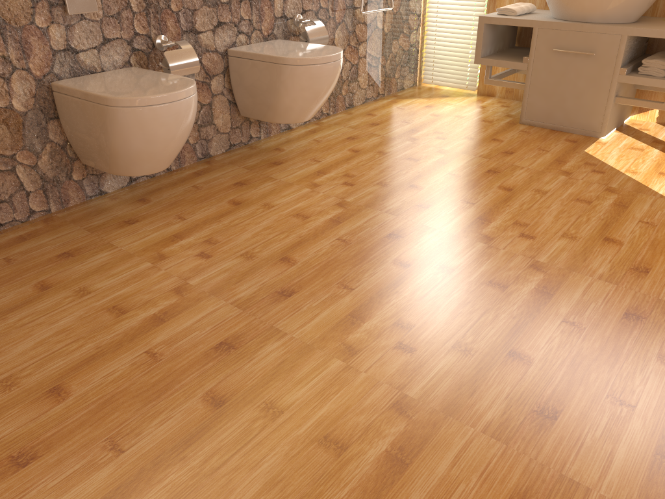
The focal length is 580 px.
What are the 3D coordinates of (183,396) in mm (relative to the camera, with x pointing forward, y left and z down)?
(1409, 365, 358)

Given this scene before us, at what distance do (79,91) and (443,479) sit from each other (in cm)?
176

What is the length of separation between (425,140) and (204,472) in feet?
7.63

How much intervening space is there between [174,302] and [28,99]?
1.02 metres

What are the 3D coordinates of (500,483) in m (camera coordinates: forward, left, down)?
(1.18, -0.34, 0.48)

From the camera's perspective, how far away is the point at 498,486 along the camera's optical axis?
1171 millimetres

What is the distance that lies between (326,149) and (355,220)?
87 cm

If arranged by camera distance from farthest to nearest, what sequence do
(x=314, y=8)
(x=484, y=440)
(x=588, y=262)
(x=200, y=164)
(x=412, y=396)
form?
(x=314, y=8)
(x=200, y=164)
(x=588, y=262)
(x=412, y=396)
(x=484, y=440)

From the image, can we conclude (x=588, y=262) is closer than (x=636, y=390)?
No

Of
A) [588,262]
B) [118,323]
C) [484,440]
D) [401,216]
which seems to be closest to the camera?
[484,440]

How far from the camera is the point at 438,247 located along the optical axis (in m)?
2.06

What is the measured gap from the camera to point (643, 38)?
314 centimetres

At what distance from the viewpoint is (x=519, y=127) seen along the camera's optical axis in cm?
332

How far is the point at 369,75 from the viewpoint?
3.72m

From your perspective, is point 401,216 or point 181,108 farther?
point 401,216

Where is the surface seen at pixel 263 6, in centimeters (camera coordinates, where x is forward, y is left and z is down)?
(286, 34, -121)

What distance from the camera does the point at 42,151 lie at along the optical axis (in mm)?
2216

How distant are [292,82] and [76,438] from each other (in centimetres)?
181

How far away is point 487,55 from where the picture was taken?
3.44 meters

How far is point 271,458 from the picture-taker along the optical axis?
1.24 meters

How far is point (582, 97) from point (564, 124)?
18 cm

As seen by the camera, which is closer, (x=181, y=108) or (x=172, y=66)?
(x=181, y=108)

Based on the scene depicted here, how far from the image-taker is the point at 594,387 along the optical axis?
1.42 m
